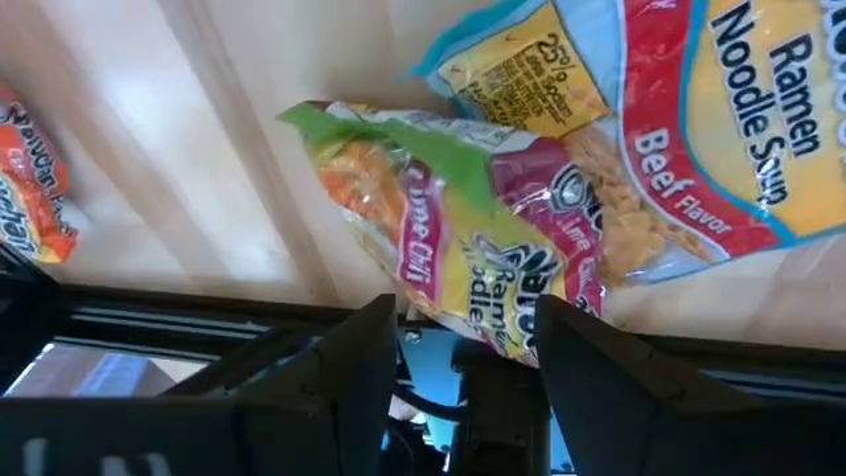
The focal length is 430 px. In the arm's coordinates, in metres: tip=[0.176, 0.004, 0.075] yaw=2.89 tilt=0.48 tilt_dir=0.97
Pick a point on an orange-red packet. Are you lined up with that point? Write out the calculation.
Orange-red packet: at (36, 233)
Where the gripper would land: (481, 232)
Offset right in the picture ≈ -0.233 m
Offset up in the picture ≈ -0.068 m
Picture right, in the arm's axes = (cos(yaw), sin(yaw)) = (cos(2.89), sin(2.89)) = (-0.969, 0.249)
Picture up, in the arm's axes = (-sin(yaw), cos(yaw)) = (-0.249, -0.969)
Move = offset right × picture right + offset up × picture up = -0.233 × (-0.969, 0.249) + (-0.068) × (-0.249, -0.969) = (0.243, 0.008) m
New position = tip + move = (0.176, 0.004) + (0.243, 0.008) = (0.419, 0.012) m
Distance to move = √(0.243² + 0.008²) = 0.243 m
Lined up (within 0.02 m)? 0.243 ≥ 0.02, so no
